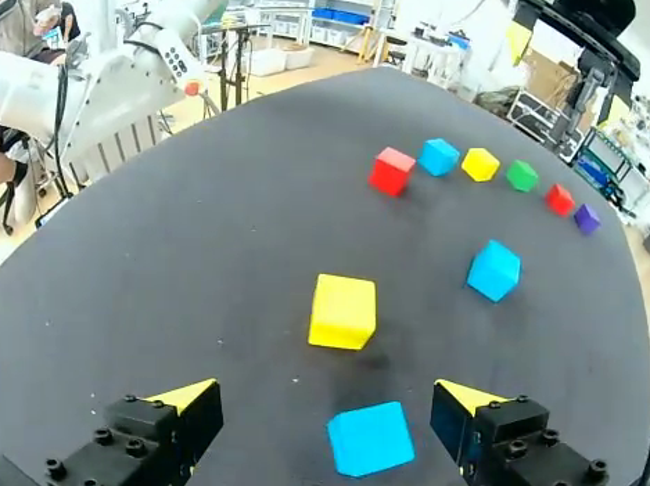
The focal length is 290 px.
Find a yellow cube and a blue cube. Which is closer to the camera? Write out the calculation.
Yellow cube: pixel (343, 320), depth ≈ 14.3 cm
Blue cube: pixel (370, 438), depth ≈ 11.3 cm
Comparison: 11.3 < 14.3
Closer: blue cube
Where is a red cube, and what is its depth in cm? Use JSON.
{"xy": [391, 171], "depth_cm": 23.7}
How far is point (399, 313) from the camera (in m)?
0.19
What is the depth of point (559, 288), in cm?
23.7
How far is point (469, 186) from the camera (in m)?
0.30
